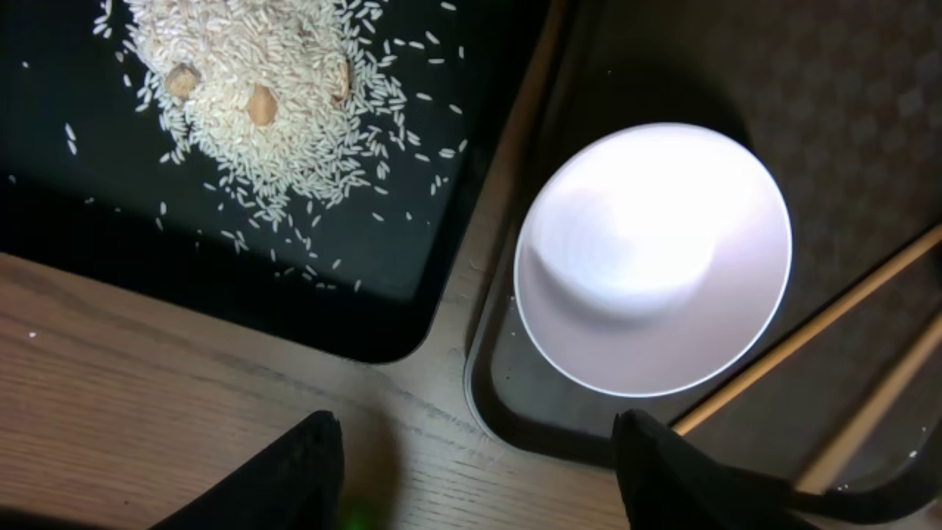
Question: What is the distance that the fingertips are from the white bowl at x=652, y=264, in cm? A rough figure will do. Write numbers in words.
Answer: eighteen centimetres

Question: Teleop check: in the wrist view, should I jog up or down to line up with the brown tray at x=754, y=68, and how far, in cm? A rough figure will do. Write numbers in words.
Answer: up six centimetres

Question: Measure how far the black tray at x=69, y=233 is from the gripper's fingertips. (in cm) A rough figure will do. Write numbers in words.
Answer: twenty-four centimetres

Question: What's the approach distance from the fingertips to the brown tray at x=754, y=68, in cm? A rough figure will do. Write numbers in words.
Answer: seventeen centimetres

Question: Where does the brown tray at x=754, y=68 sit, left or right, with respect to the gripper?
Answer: right

